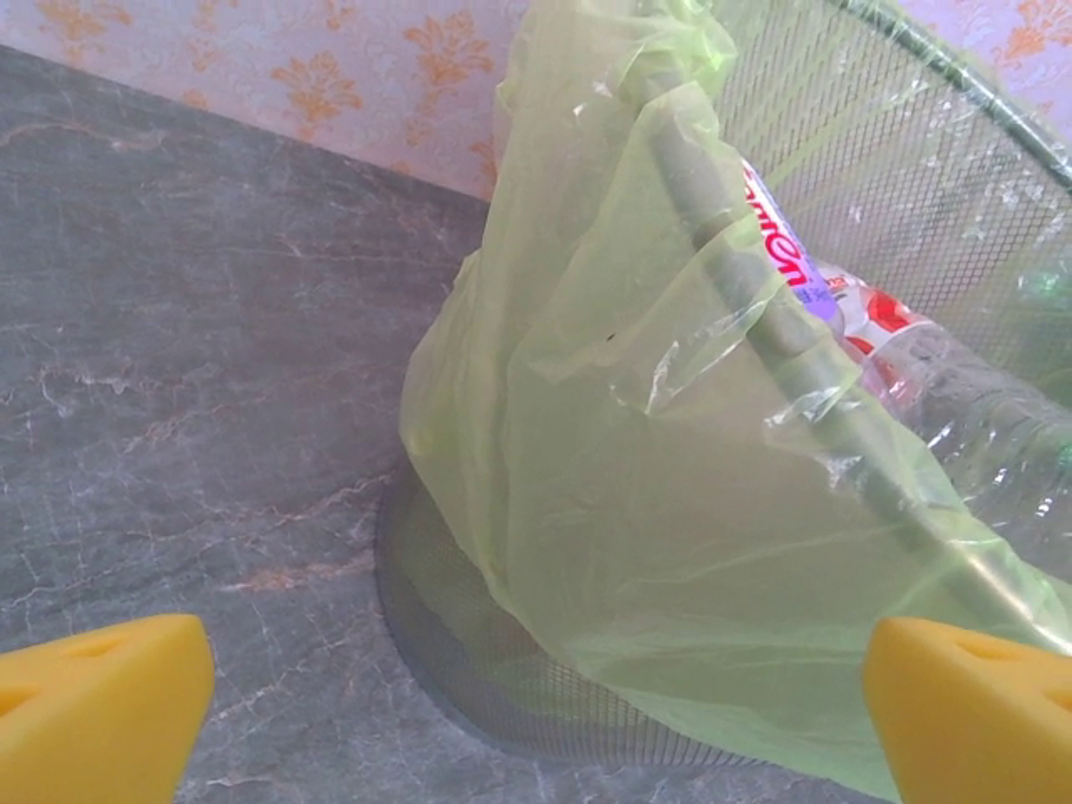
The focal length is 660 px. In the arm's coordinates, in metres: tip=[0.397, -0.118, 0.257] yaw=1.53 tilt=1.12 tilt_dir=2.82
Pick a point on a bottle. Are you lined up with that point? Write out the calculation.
Bottle: at (995, 434)
Where the gripper would land if lowered vertically: (251, 777)
Error right in the image ~ 0.180 m
Error up in the image ~ 0.090 m
Image right, in the arm's axes = (cos(yaw), sin(yaw)) = (cos(1.53), sin(1.53)) = (0.041, 0.999)
Image up, in the arm's axes = (-sin(yaw), cos(yaw)) = (-0.999, 0.041)
Move = error right * image right + error up * image up = 0.180 * (0.041, 0.999) + 0.090 * (-0.999, 0.041) = (-0.083, 0.184) m
New position = tip + move = (0.397, -0.118) + (-0.083, 0.184) = (0.314, 0.066) m
Length of the move = sqrt((-0.083)**2 + 0.184**2) = 0.202 m
Lined up (within 0.02 m)? 0.202 >= 0.02, so no
